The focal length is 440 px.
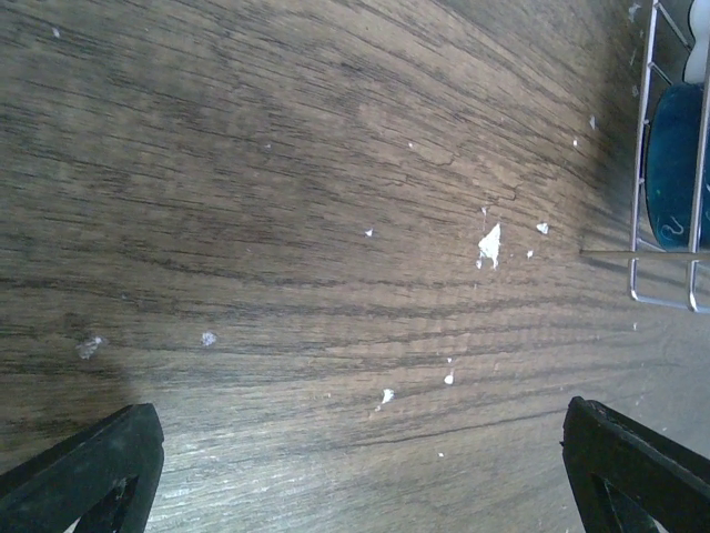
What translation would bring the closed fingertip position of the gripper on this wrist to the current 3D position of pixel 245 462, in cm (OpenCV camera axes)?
(-3.2, 1.9, 2.5)

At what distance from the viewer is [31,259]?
0.286 ft

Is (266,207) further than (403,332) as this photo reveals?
No

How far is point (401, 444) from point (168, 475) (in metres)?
0.082

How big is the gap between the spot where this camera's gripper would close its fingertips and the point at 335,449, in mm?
50

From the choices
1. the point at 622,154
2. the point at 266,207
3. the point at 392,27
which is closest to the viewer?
the point at 266,207

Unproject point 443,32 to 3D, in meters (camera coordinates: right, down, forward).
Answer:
(0.031, -0.087, 0.157)

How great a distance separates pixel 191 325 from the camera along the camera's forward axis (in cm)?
10.8

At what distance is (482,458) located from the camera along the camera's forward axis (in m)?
0.190

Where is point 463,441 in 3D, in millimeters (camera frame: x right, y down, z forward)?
(43, 72, 181)

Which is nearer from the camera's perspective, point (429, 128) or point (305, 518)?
point (305, 518)

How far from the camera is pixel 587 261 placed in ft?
0.794

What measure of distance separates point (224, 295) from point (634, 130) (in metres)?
0.278

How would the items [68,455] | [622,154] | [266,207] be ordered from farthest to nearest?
[622,154] → [266,207] → [68,455]

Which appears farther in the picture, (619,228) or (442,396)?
(619,228)

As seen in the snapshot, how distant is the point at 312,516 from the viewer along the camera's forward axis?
13.5cm

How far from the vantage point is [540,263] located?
211mm

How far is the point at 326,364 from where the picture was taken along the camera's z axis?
0.442 ft

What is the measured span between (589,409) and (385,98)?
0.108m

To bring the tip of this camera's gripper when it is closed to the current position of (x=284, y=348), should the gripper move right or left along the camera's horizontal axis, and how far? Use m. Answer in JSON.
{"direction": "left", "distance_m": 0.022}

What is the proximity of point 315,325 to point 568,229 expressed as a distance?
0.159 m

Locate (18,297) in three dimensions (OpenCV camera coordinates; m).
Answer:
(-0.068, 0.005, 0.086)

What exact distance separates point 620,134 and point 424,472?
8.93 inches

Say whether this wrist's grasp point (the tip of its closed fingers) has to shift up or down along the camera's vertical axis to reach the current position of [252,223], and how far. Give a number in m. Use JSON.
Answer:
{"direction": "up", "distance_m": 0.047}

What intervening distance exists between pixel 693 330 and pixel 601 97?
262mm

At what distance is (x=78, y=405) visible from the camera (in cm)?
9.4

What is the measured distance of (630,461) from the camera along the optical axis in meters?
0.071
